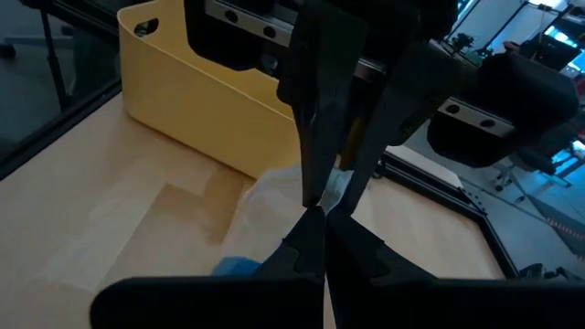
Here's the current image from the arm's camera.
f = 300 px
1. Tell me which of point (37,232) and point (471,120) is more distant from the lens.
My answer is point (37,232).
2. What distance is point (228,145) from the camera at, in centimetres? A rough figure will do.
Approximately 37 centimeters.
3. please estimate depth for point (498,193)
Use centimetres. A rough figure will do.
Close to 338 centimeters.
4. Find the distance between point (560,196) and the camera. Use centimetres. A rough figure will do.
391 centimeters, roughly.
